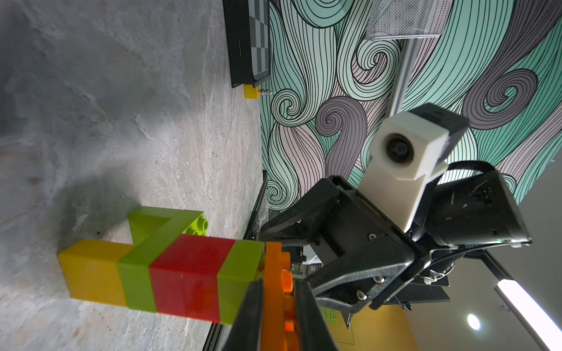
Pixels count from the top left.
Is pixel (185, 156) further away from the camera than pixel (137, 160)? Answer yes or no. yes
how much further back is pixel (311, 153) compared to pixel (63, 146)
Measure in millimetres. 620 millimeters
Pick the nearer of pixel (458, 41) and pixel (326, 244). pixel (326, 244)
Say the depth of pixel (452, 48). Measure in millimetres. 529 millimeters
